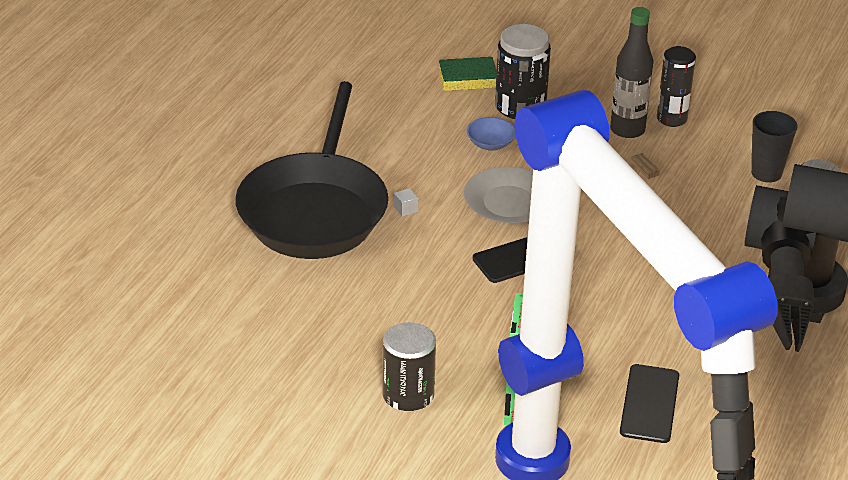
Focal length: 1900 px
**What's the length of the vector from the block at (405, 202) to the sponge at (467, 73)?**
Around 0.38 m.

**depth from camera for the jar at (522, 68)**
Approximately 3.15 m.

**How far is the sponge at (467, 73) from where the picture was taken?**
Roughly 3.29 m from the viewpoint.

**Is the pan at (313, 198) less than 4 m away from where the picture was taken?**
Yep.

**Can you tell if the block at (405, 202) is more than 4 m away from the camera?**
Nope.

**Depth reading at point (464, 58)?**
About 3.32 m.

**How far is point (599, 186) to the jar at (522, 68)?**
About 1.01 m, straight-line.

